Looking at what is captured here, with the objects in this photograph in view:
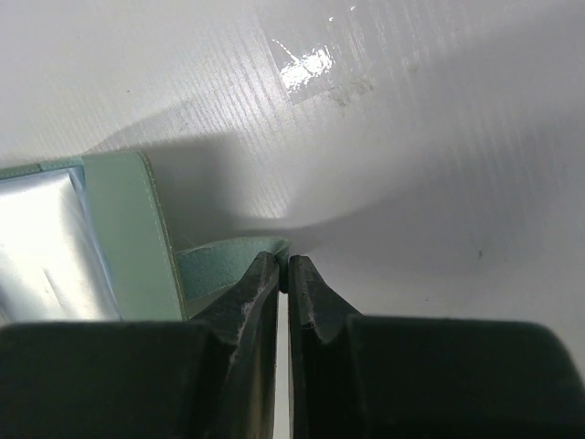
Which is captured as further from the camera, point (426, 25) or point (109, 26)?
point (109, 26)

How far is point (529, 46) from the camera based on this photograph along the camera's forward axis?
0.400ft

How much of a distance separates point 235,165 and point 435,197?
0.084m

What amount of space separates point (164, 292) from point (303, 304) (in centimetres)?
9.7

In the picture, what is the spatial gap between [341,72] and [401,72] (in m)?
0.022

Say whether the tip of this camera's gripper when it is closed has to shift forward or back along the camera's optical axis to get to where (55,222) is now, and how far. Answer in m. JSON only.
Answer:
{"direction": "forward", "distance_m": 0.021}

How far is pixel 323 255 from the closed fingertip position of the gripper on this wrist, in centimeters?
1.9

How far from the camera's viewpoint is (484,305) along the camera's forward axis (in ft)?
0.505

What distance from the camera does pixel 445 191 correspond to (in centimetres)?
14.2

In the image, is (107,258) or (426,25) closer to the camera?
(426,25)

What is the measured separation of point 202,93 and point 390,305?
12.4cm

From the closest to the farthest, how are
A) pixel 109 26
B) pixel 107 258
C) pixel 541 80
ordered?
pixel 541 80, pixel 109 26, pixel 107 258

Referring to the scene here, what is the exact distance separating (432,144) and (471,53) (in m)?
0.034

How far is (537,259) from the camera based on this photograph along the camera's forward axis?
14.4 cm

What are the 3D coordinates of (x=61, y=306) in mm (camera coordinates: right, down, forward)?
(-123, 45, 185)

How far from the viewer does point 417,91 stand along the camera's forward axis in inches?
5.20

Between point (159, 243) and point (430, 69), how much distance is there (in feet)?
0.426

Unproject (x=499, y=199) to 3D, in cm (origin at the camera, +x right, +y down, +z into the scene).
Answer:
(8.1, -0.9, 13.9)

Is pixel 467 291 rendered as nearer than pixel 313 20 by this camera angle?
No

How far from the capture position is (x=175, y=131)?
154 mm

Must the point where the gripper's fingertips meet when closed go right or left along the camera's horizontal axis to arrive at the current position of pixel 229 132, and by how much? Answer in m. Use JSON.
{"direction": "left", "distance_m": 0.025}

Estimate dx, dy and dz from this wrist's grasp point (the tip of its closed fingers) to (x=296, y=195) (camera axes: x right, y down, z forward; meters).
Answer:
(0.003, -0.030, 0.004)

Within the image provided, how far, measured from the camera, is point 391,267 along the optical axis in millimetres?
156

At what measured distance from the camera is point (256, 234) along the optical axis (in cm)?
16.4

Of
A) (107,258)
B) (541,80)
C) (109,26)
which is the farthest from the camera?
(107,258)

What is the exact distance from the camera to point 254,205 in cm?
15.8

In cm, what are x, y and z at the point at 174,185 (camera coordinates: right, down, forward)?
(-5.5, -1.7, 16.2)
